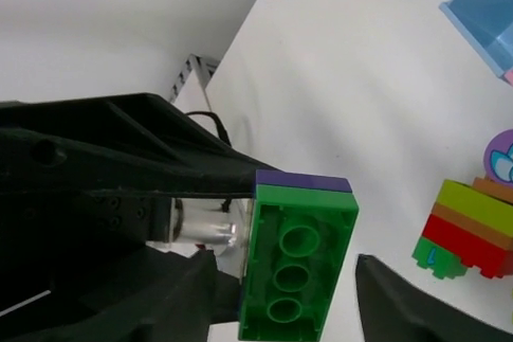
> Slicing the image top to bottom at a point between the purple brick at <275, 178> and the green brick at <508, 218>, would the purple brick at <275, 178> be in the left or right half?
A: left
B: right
A
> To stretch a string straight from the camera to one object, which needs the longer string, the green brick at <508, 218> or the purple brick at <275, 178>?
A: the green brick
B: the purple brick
A
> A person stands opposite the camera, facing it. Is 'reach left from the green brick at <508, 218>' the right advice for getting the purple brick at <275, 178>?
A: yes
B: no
B
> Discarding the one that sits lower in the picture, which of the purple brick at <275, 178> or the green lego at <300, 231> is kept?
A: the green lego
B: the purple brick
B
